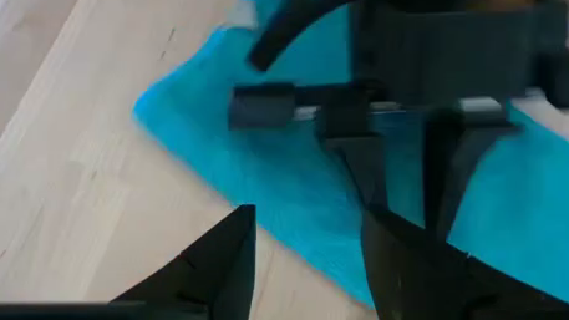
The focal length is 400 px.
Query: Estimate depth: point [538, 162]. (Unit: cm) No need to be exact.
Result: Estimated at 25cm.
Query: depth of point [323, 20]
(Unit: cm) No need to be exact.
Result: The depth is 27cm.
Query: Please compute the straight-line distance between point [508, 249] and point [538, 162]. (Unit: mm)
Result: It comes to 58mm.
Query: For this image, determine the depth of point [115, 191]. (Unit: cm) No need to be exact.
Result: That's 24cm.
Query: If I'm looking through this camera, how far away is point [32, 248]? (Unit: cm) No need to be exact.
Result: Estimated at 23cm.
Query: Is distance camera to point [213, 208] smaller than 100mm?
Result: no
